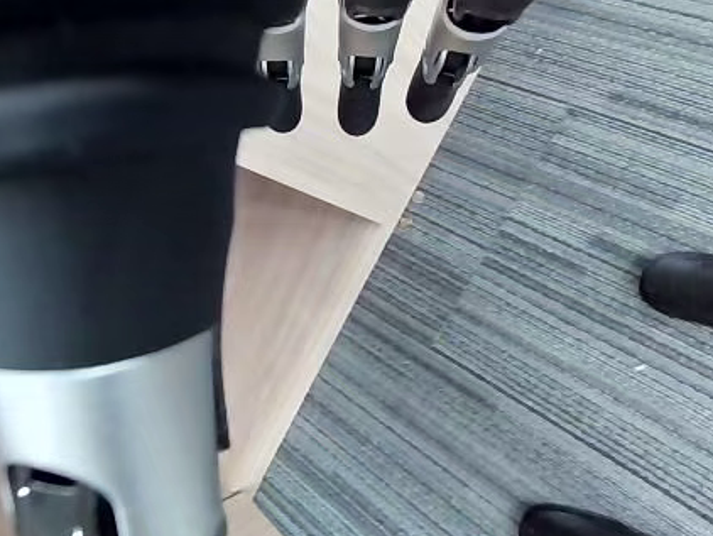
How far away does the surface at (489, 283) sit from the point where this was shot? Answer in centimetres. Around 62.0 centimetres.
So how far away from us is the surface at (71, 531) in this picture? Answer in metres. Around 0.057 metres.
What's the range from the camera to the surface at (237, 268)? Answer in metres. Around 0.687 metres.
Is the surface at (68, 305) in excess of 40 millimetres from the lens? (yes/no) Yes.
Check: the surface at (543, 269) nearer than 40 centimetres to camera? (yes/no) No.
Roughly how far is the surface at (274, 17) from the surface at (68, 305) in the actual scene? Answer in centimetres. Around 4.0 centimetres.
